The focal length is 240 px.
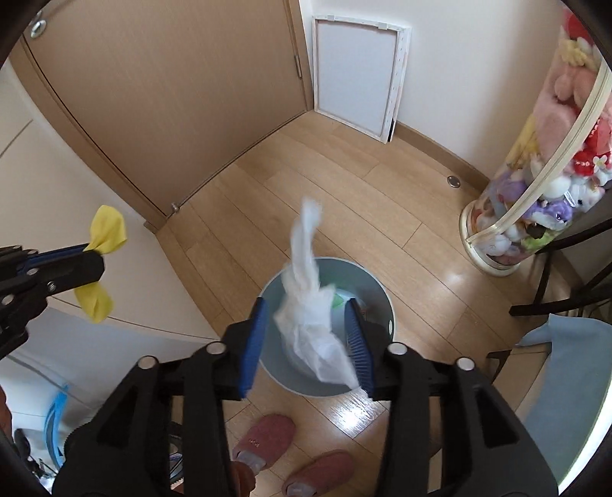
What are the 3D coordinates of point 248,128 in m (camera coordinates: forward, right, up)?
(0.826, -0.224, 0.463)

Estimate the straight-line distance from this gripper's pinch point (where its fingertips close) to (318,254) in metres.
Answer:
0.55

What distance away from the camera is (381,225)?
68.6 centimetres

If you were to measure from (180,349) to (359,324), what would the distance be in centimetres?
48.0

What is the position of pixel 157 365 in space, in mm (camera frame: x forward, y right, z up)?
(62, -51, -41)

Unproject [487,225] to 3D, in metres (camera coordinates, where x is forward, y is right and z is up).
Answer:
(0.506, 0.500, 0.055)

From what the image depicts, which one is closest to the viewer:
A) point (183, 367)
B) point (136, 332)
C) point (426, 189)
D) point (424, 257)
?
point (183, 367)

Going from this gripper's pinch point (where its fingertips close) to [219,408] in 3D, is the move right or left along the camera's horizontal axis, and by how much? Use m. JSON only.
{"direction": "left", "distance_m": 0.025}

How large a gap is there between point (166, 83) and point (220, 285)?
0.64m

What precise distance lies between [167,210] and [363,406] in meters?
0.92

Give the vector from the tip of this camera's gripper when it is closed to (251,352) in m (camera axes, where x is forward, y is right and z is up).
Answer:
(-0.048, -0.022, -0.004)

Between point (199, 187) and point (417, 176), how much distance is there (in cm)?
82.3

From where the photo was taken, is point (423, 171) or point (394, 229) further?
point (423, 171)

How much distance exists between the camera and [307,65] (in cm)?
77.2

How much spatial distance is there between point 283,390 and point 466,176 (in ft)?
3.06

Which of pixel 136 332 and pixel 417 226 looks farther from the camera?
pixel 417 226

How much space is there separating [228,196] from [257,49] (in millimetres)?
555

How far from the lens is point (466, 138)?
1.977 feet

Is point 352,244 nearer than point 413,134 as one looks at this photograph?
Yes

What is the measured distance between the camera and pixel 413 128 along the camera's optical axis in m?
0.75

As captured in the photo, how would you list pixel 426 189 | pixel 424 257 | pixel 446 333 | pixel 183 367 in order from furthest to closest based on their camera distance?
pixel 426 189 > pixel 424 257 > pixel 446 333 > pixel 183 367

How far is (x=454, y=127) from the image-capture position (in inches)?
24.05

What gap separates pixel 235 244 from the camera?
72.1 centimetres

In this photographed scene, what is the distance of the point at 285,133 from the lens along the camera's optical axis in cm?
91.6

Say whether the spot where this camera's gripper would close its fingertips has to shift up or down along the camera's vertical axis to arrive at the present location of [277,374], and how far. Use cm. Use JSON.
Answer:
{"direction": "down", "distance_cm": 16.3}

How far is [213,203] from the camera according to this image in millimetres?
803

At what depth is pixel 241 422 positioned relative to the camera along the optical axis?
493 millimetres
